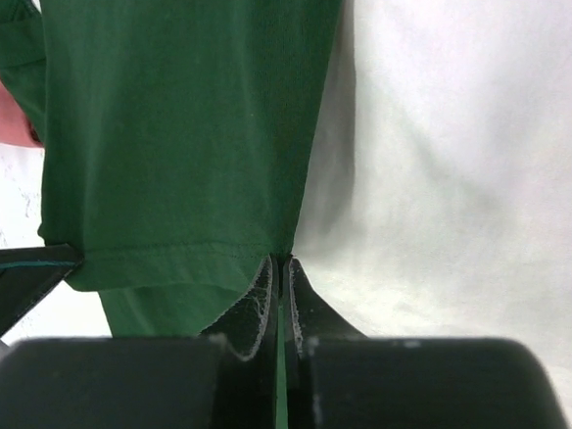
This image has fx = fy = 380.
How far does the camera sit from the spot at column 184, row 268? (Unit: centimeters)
Somewhere near 21.3 cm.
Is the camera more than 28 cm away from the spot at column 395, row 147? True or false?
false
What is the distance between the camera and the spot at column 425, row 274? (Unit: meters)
0.155 m.
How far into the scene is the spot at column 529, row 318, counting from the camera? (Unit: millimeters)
Close to 137 mm.
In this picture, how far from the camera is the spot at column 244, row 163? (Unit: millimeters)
Maybe 181 mm.
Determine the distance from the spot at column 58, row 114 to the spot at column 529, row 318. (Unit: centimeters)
I get 26.9 cm.
